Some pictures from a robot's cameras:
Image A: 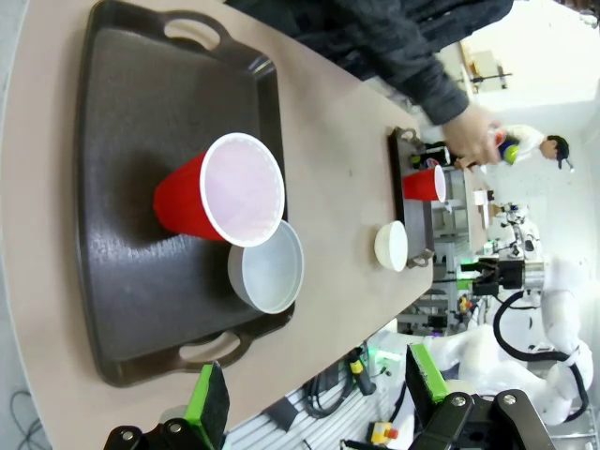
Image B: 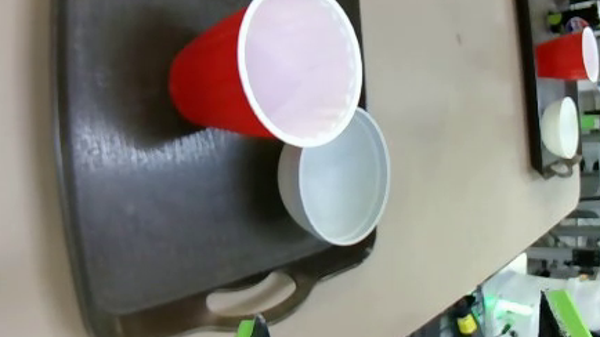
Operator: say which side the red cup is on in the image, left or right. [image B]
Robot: Right.
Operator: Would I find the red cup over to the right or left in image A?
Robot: Right.
